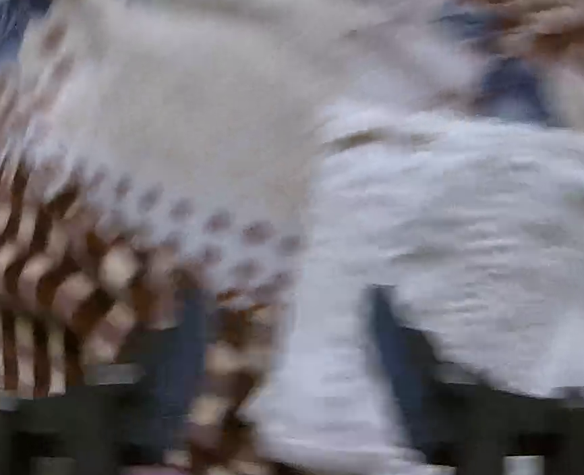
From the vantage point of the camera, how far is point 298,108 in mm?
210

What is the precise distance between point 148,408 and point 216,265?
125 millimetres

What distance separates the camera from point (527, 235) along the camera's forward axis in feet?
0.571

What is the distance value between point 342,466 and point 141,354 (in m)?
0.117

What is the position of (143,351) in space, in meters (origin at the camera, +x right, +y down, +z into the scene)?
(-0.033, 0.027, 0.088)

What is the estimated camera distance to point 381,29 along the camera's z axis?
0.216 meters

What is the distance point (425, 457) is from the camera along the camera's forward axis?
7.1 cm

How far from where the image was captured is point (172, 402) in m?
0.082

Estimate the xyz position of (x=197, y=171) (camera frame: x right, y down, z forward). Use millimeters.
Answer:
(-49, -34, 209)

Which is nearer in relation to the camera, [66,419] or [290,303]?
[66,419]

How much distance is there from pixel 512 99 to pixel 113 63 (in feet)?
0.809

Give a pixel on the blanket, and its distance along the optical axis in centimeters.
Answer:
[160, 65], 22.2 centimeters

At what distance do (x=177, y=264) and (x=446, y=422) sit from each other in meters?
0.159

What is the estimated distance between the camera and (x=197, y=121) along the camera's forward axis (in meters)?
0.214

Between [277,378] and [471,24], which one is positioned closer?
[277,378]

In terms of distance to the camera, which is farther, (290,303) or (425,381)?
(290,303)

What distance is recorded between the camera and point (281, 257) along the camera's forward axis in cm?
19.9

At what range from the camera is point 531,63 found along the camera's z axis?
20.4 centimetres
